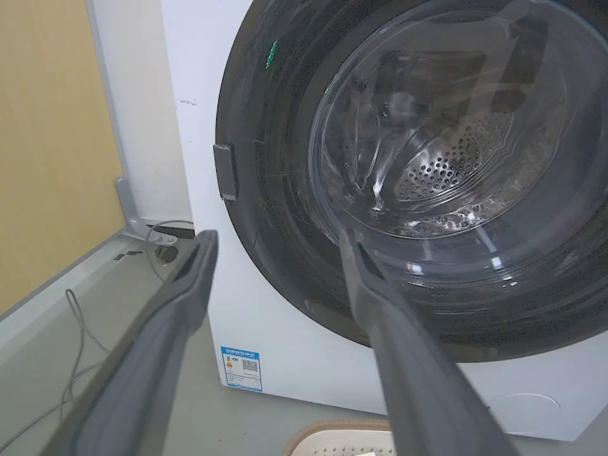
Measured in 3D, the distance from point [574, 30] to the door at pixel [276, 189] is 310 mm.
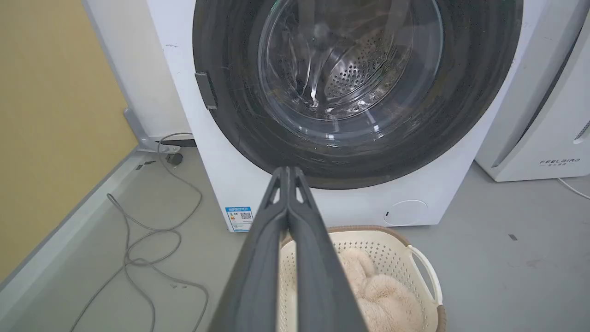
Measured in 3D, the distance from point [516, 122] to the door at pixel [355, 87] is 612 mm.
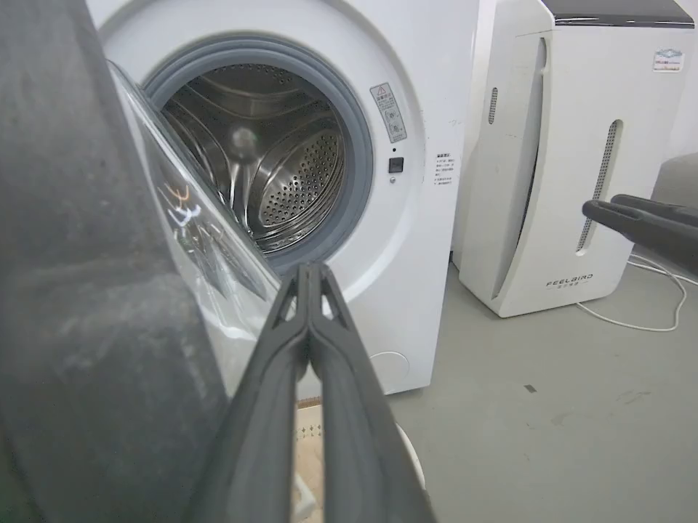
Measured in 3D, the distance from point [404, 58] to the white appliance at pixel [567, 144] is 490 mm.
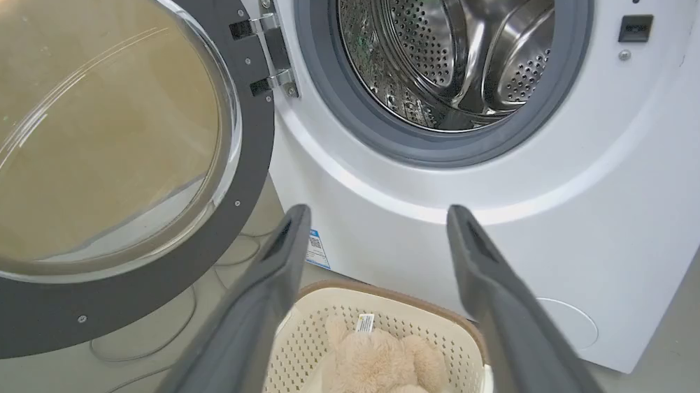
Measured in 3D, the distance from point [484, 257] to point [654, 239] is 372 mm.
